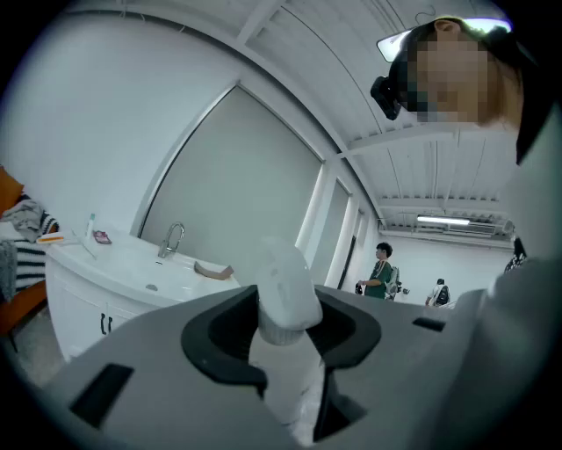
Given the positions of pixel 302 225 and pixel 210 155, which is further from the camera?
pixel 302 225

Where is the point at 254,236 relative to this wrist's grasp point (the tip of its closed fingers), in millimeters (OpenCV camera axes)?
(-289, 80, 1256)

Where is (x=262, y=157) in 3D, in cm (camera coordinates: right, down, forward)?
(-19.6, -72.3, 134.6)

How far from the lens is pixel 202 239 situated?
1.05 metres

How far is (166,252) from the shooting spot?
26.86 inches

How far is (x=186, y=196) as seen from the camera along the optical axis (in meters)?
0.94

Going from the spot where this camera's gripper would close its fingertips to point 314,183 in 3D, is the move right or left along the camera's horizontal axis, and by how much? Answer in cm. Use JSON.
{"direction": "right", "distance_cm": 49.9}

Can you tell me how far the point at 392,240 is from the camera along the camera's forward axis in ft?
10.69

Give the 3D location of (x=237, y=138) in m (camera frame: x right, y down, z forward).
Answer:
(-0.431, -0.852, 1.148)

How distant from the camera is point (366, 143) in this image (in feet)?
5.12

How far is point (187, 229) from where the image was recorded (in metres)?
0.97

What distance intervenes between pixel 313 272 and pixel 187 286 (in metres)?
1.83

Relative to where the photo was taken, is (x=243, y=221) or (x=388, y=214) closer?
(x=243, y=221)

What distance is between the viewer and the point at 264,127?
1.32m

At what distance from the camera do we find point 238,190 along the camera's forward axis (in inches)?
48.04

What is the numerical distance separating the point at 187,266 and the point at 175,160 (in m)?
0.84

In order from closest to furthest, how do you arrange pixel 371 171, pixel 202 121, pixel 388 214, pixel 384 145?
pixel 202 121 < pixel 384 145 < pixel 371 171 < pixel 388 214

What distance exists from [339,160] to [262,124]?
136.8cm

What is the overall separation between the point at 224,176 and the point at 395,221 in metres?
4.50

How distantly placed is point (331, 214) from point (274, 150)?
143.3 centimetres

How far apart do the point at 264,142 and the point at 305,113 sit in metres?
0.77

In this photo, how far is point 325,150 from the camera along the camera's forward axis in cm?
178.6

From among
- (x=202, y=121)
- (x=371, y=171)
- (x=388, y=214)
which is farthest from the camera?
(x=388, y=214)

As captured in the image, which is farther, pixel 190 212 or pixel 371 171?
pixel 371 171

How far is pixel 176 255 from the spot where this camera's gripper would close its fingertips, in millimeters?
995

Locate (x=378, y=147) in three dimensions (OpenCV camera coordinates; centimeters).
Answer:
(137.6, -108.4, 146.0)

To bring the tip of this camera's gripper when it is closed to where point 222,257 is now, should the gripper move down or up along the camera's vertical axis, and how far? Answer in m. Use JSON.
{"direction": "down", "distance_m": 0.257}
